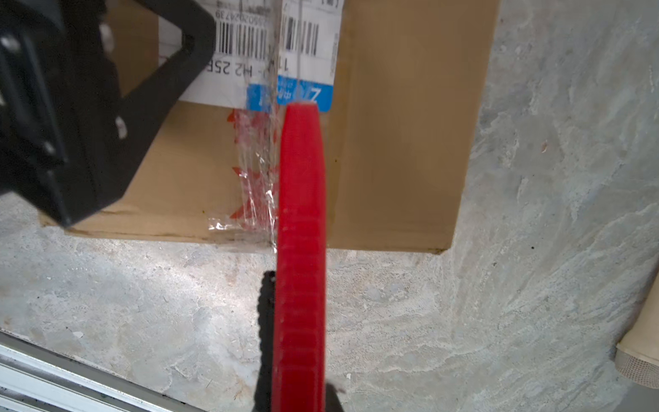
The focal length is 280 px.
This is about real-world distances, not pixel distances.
Measured point to point, the spot at (367, 120) and the spot at (90, 46) are 10.5 centimetres apart.
The range from the camera to the spot at (67, 223) is 6.8 centimetres.
Subtracting the depth of the spot at (90, 46) from that of the spot at (418, 373) gives 27.1 centimetres.
Of the spot at (185, 304) and the spot at (367, 120), the one in front from the camera's view is the spot at (367, 120).
The scene depth at the spot at (394, 156) is 14.6 centimetres.
The distance between the camera and the spot at (230, 282) comes out to 25.7 centimetres.
